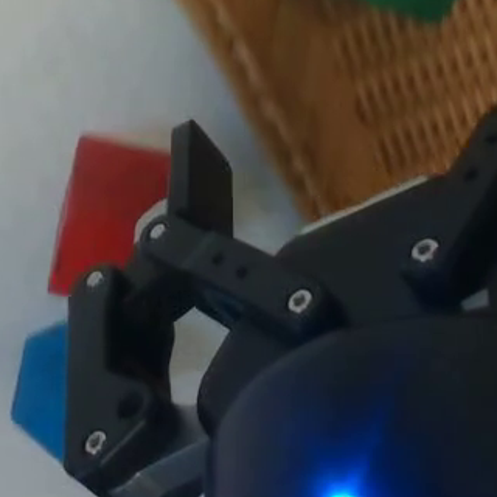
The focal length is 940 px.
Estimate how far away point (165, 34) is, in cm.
36.0
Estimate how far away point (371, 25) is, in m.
0.341
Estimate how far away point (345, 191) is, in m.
0.346
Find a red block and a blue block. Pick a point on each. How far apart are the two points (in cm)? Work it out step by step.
Red block: pixel (118, 180), depth ≈ 37.6 cm
Blue block: pixel (39, 398), depth ≈ 43.8 cm
Gap across the image ≈ 10.9 cm
Depth gap = 43.8 − 37.6 = 6.2 cm
Total distance = √(gap across the image² + depth gap²) = √(10.9² + 6.2²) = 12.5 cm
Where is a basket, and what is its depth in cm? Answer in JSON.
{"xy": [364, 98], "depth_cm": 36.3}
